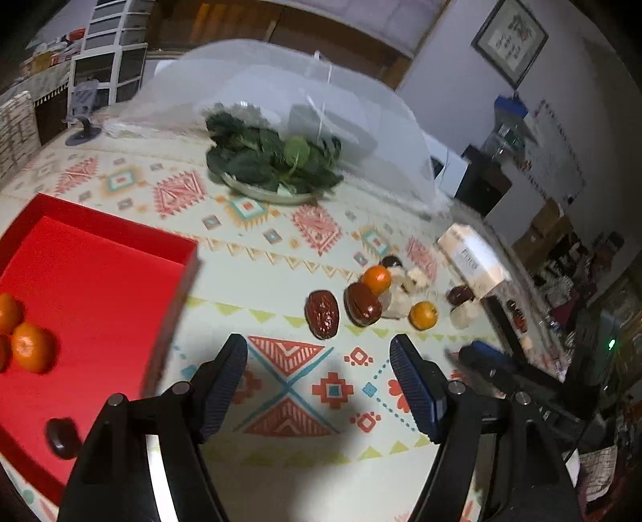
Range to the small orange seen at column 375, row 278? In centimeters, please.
About 25.2 cm
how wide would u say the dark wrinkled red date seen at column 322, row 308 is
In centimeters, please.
About 3.0 cm
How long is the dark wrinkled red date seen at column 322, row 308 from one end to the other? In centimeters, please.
About 4.3 cm
